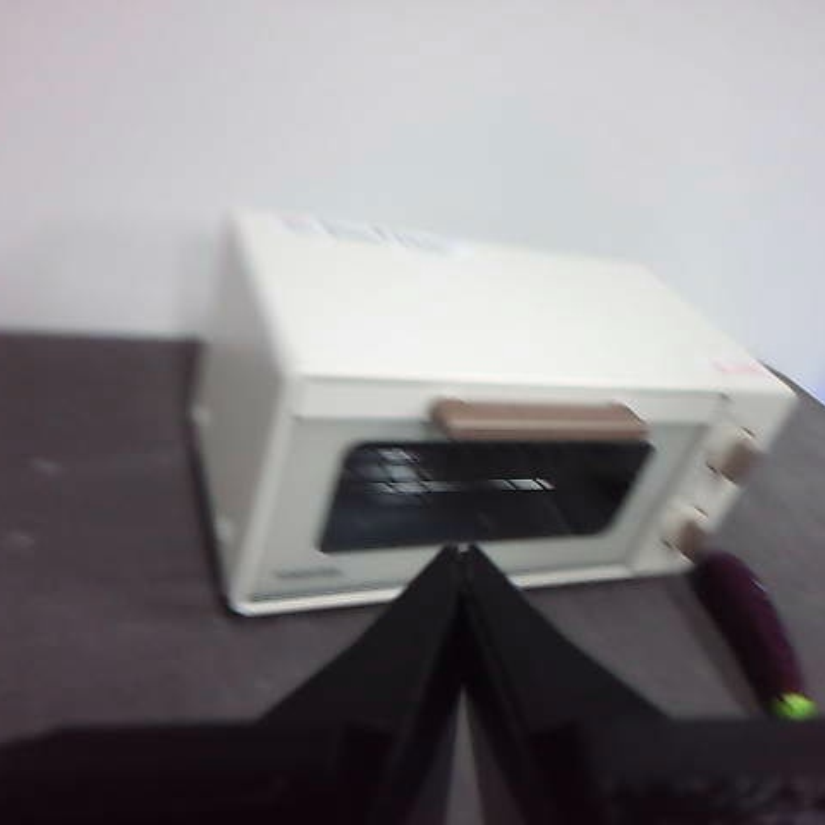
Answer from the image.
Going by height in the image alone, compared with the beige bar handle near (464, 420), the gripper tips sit lower.
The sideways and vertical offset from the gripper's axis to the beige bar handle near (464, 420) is 2 millimeters right and 75 millimeters down.
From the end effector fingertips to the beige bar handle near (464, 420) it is 287 millimeters.
